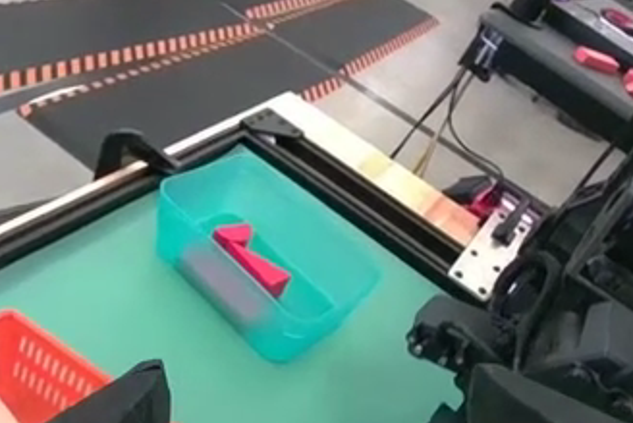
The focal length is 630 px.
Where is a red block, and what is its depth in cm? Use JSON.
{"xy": [263, 271], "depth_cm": 55.7}
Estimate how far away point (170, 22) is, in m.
2.66
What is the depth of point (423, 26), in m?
3.60
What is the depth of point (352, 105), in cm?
266.4
